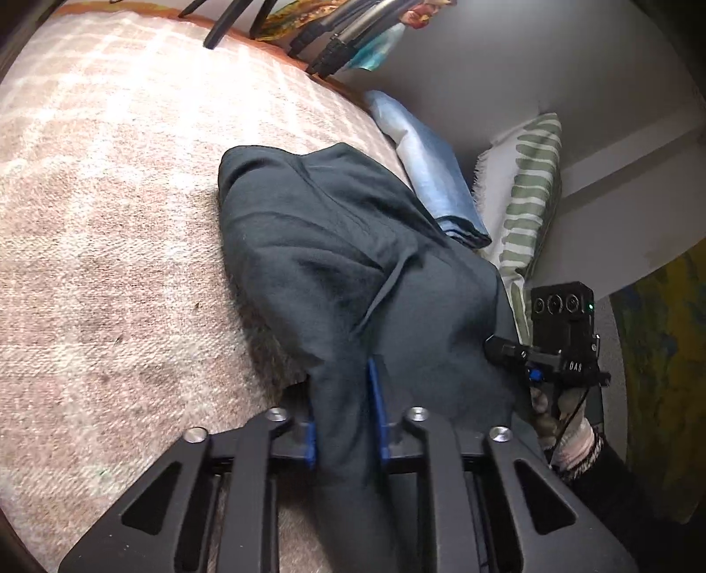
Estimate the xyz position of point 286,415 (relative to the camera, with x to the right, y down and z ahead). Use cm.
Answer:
(-2.0, 3.9, 7.8)

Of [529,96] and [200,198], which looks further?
[529,96]

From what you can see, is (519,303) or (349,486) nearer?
(349,486)

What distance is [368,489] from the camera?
8.6 centimetres

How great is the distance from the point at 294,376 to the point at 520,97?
0.68 meters

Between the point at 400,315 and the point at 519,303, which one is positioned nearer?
the point at 400,315

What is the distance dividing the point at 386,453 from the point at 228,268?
0.313 feet

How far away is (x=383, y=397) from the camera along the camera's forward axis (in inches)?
3.56

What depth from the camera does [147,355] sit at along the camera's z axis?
0.243 feet

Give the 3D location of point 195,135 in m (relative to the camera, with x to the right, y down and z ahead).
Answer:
(-0.083, -0.085, 0.111)

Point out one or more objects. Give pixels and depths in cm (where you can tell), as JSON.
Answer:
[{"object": "dark pants", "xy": [336, 265], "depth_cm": 11.6}, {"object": "green-striped pillow", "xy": [530, 199], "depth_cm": 51.7}, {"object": "pinkish-beige bed blanket", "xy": [110, 221]}]

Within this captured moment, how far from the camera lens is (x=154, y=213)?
0.09 meters

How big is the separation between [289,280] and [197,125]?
0.11m

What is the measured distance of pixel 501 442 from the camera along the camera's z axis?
0.207ft

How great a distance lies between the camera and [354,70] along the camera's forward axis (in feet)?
0.98

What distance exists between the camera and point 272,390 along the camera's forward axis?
0.10 meters

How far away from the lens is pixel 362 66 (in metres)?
0.27

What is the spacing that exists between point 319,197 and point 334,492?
5.47 inches
